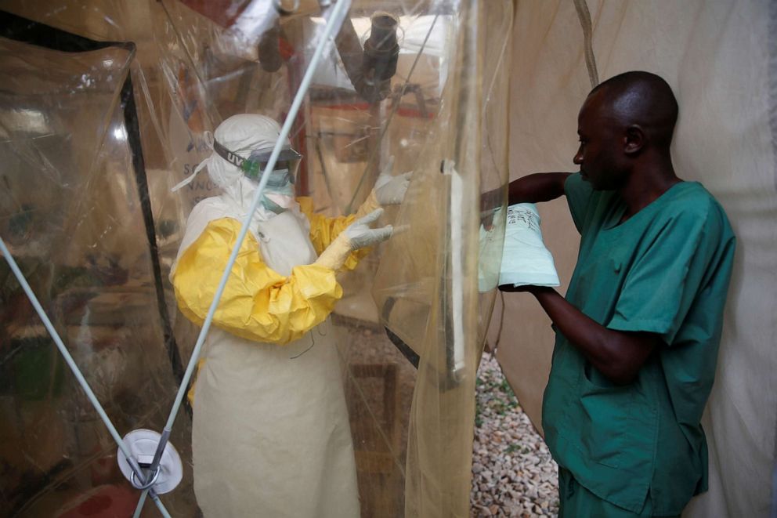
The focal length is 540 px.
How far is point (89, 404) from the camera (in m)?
1.746
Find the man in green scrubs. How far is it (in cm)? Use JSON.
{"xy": [632, 310], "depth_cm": 102.4}
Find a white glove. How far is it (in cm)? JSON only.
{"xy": [354, 240], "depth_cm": 125.6}
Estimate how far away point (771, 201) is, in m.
1.012
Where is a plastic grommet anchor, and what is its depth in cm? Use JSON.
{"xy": [145, 458], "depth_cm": 123.9}
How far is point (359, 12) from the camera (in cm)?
131.1
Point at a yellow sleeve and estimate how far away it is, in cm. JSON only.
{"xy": [251, 288], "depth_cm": 113.6}
